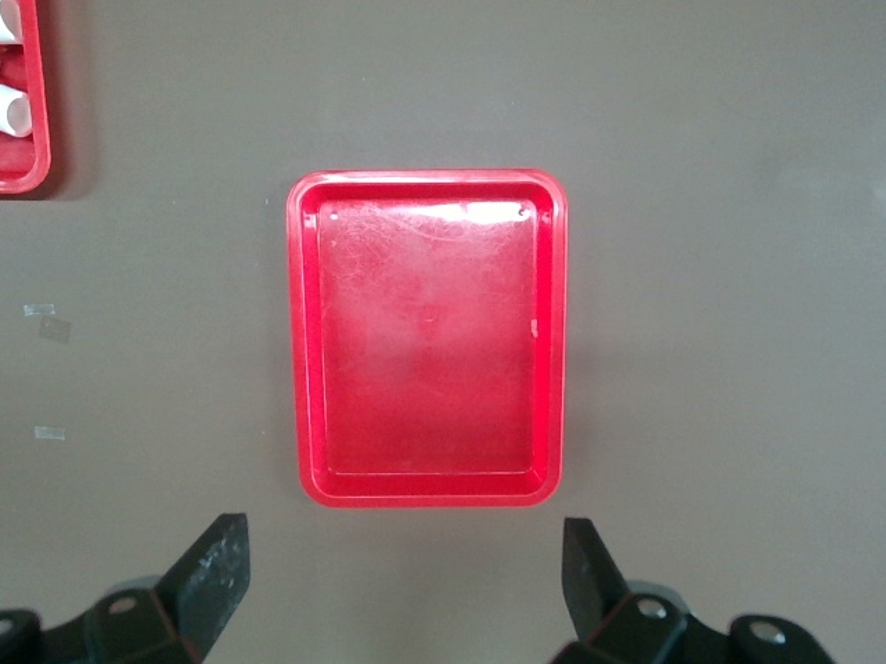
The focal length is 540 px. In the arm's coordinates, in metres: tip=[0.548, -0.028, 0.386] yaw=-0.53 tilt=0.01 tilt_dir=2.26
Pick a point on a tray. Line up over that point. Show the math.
Tray: pixel (427, 339)
Going straight down, the gripper lands at: (435, 349)
Offset right in the image ≈ -0.009 m
Offset up in the image ≈ 0.011 m
Image right, in the arm's axes = (cos(yaw), sin(yaw)) = (cos(-0.53), sin(-0.53)) = (0.863, -0.506)
Image up, in the arm's axes = (-sin(yaw), cos(yaw)) = (0.506, 0.863)
Move = offset right · image right + offset up · image up = -0.009 · (0.863, -0.506) + 0.011 · (0.506, 0.863) = (-0.002, 0.014) m
New position = tip + move = (0.548, -0.028) + (-0.002, 0.014) = (0.546, -0.014) m
Distance to move = √((-0.002)² + 0.014²) = 0.014 m
Already lined up (within 0.02 m)? 0.014 < 0.02, so yes
